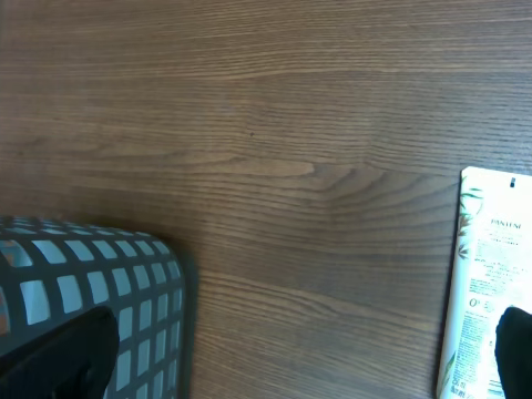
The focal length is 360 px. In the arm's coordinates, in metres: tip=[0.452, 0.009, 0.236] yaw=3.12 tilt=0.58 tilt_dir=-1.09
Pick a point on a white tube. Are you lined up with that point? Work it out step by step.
White tube: at (513, 204)
Spot straight below the gripper: (381, 249)
Gap right in the image ≈ 0.103 m
Gap up in the image ≈ 0.040 m
Image right, in the arm's axes = (cos(yaw), sin(yaw)) = (cos(3.12), sin(3.12)) = (-1.000, 0.022)
Image up, in the arm's axes = (-sin(yaw), cos(yaw)) = (-0.022, -1.000)
Move = gap right * image right + gap up * image up = 0.103 * (-1.000, 0.022) + 0.040 * (-0.022, -1.000) = (-0.104, -0.038) m
Target = tip + move = (0.452, 0.009) + (-0.104, -0.038) = (0.348, -0.029) m
Length of the move = sqrt((-0.104)^2 + (-0.038)^2) = 0.111 m
Lined up (within 0.02 m)? 0.111 >= 0.02, so no
